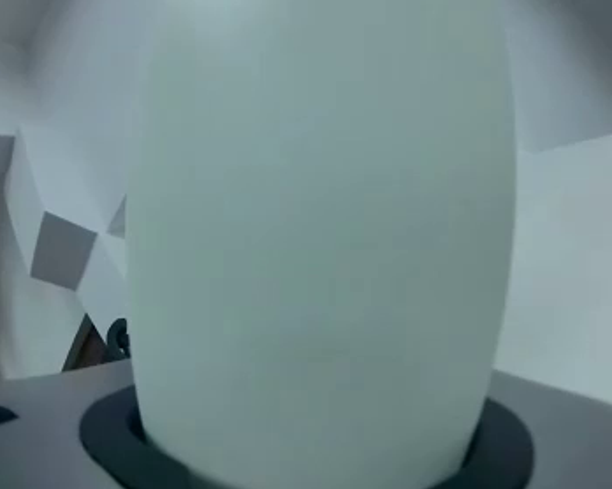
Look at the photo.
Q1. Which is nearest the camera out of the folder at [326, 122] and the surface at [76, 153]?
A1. folder at [326, 122]

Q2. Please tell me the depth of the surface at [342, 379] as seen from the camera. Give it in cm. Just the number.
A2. 5.2

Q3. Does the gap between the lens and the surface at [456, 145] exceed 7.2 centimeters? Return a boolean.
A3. False

